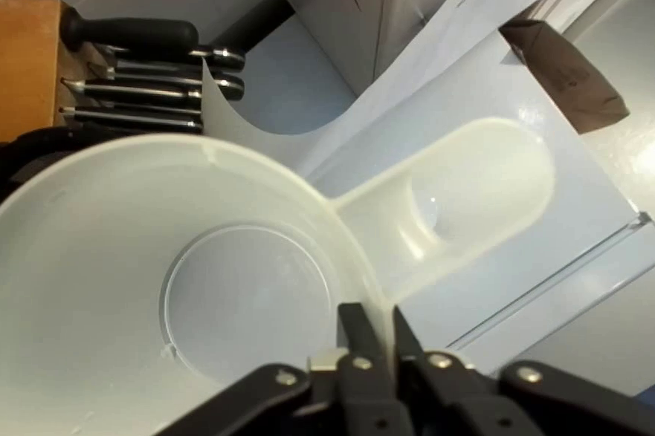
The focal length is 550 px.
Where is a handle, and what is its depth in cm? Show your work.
Pixel: (155, 36)
Edge pixels: (59, 27), (196, 44)
Size in pixels = √((196 - 59)² + (44 - 27)²) = 138 px
Physical size ≈ 11.2 cm
Distance from the camera = focal length × physical size / size in pixels = 550 × 11.2 / 138 = 44.6 cm
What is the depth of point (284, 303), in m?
0.199
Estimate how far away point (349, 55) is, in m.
0.896
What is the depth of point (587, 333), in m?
1.799
